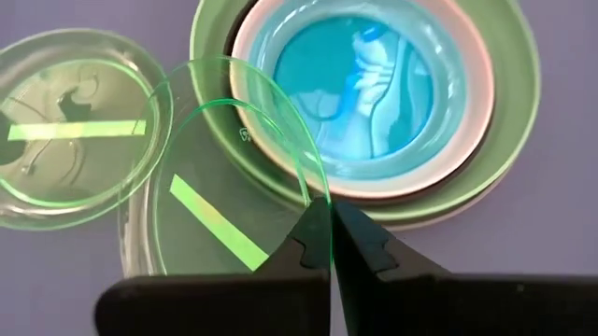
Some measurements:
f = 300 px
The z-distance from the camera to the small blue plate at (x=369, y=79) is 23.6 cm.
The scene depth at the white plate at (x=245, y=47) is 21.8 cm.
The camera's distance to the spot at pixel (x=171, y=30) comes out to 25.6 cm.
The spot at pixel (x=77, y=192) is at a depth of 21.6 cm.
Going straight from the white plate at (x=245, y=47) to the spot at pixel (x=171, y=30) covers 8.5 cm.
In this image, the depth of the spot at pixel (x=517, y=222) is roughly 22.5 cm.
From the viewpoint of this photo, the spot at pixel (x=558, y=192) is 23.4 cm away.
The distance from the camera to the spot at pixel (x=456, y=77) is 22.6 cm.
